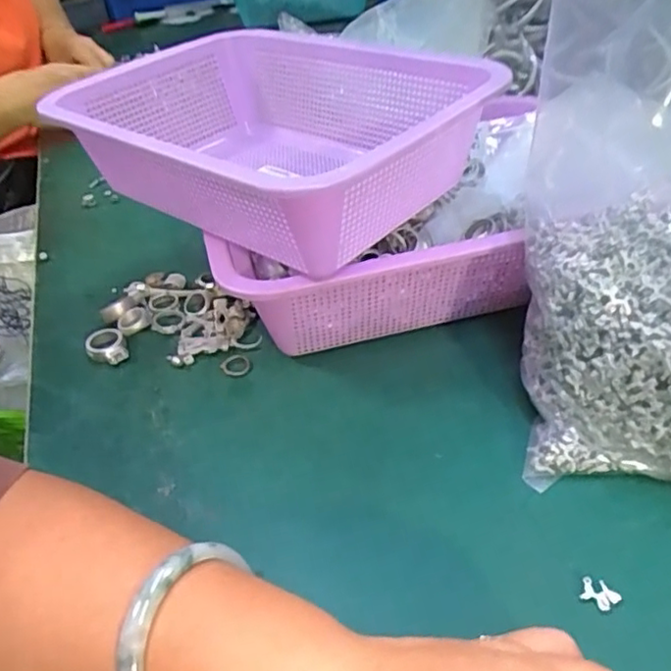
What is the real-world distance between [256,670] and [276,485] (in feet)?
0.485

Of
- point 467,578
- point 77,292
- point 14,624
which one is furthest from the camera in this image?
point 77,292

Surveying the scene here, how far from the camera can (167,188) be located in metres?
0.361

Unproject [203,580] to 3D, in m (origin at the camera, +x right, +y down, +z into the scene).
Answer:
(-0.048, 0.089, 0.225)

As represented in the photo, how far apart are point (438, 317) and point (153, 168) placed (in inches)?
8.11

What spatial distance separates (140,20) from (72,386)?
0.894 metres

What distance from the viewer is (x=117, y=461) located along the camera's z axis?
356mm

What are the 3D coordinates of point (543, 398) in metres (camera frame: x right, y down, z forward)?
(0.115, 0.035, 0.340)

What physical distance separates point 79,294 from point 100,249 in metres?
0.071

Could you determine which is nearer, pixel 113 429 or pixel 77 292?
pixel 113 429

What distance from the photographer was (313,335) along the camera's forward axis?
39.8cm

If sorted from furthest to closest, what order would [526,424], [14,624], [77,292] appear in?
[77,292]
[526,424]
[14,624]

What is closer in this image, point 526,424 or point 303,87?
point 526,424

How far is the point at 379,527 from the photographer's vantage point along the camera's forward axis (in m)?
0.317

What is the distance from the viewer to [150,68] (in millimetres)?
462

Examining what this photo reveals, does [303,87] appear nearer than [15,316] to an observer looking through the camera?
Yes

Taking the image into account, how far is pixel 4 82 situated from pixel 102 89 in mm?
343

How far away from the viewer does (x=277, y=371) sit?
413 millimetres

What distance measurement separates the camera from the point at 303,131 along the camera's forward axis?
1.602 ft

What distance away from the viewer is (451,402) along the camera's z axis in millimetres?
375

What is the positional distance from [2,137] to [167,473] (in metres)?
0.626

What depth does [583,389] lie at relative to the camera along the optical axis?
1.017 ft

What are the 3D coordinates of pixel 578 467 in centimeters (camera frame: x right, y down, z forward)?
(12.8, 6.9, 32.4)
